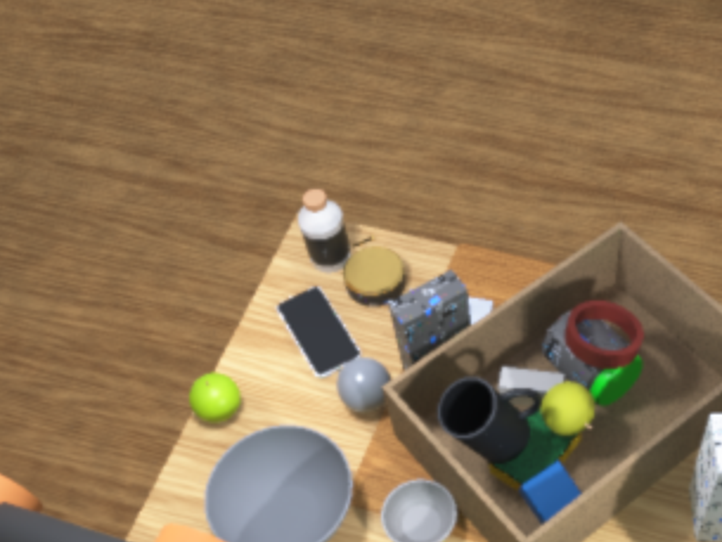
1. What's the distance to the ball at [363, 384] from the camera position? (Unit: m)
1.23
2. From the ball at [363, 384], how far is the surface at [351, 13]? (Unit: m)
1.77
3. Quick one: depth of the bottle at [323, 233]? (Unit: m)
1.36
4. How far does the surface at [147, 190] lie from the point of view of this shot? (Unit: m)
2.49
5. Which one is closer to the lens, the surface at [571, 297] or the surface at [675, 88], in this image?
surface at [571, 297]
